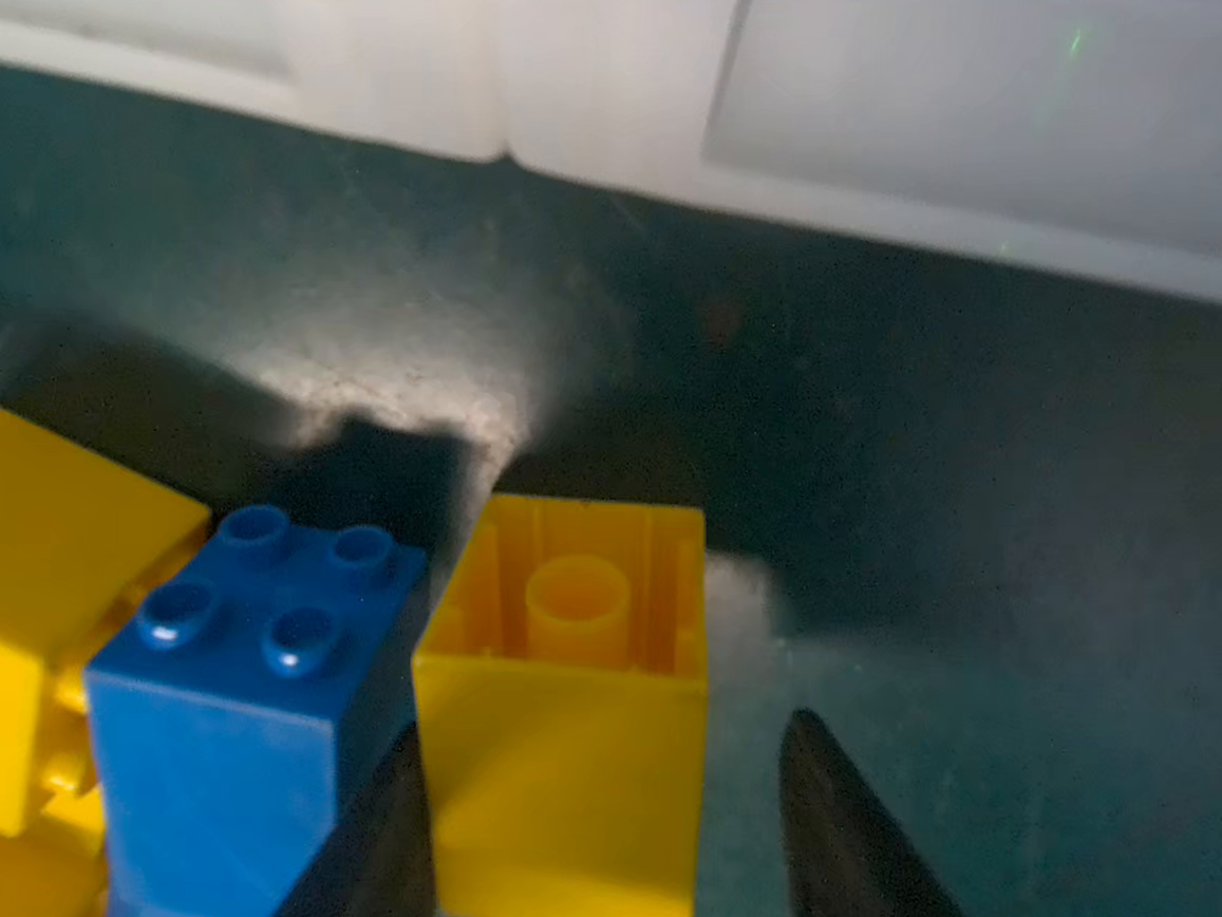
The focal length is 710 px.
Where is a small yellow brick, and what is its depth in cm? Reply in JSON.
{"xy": [566, 755], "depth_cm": 7.7}
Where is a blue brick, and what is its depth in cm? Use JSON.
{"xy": [236, 710], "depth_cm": 8.2}
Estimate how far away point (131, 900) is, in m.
0.095
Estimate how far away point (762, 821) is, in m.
0.121
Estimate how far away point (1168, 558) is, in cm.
9.7
